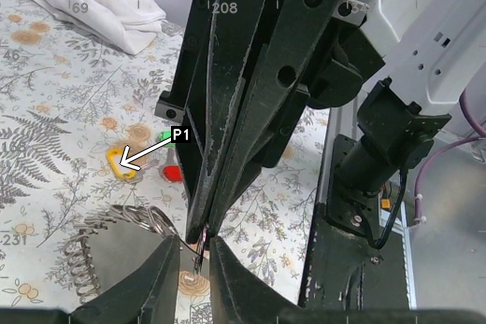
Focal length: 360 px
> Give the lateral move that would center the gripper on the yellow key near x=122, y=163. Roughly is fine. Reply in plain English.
Roughly 8 centimeters left for the yellow key near x=122, y=163.
